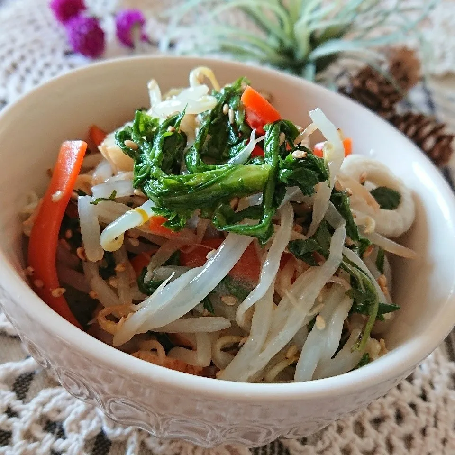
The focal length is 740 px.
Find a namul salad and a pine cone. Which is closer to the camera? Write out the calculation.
Namul salad: at (223, 238), depth ~ 19.0 cm
Pine cone: at (373, 91), depth ~ 29.4 cm
Compare the depths: 19.0 < 29.4
Closer to the camera: namul salad
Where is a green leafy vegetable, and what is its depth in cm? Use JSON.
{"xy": [220, 173], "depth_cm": 18.0}
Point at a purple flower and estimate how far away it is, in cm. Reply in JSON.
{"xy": [86, 36], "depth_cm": 29.1}
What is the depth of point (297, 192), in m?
0.19
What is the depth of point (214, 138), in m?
0.20
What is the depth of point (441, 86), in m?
0.33
